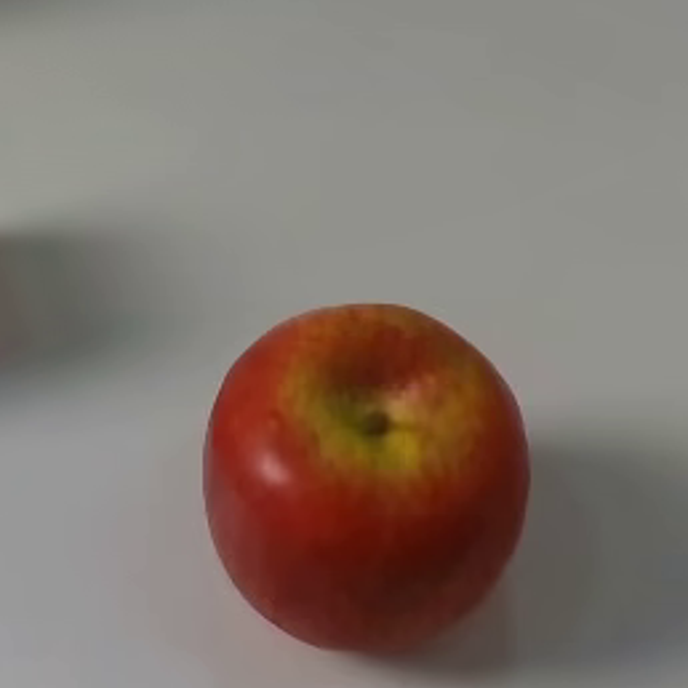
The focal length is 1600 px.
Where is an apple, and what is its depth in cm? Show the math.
Pixel: (364, 476)
Endpoints: (366, 305), (366, 654)
Apparent size = 654 - 305 = 349 px
Real size: about 8.1 cm
Distance from the camera = focal length * real size / apparent size = 1600 * 8.1 / 349 = 37.1 cm
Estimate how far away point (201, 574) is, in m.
0.413
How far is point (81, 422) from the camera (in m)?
0.445
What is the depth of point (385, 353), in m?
0.372
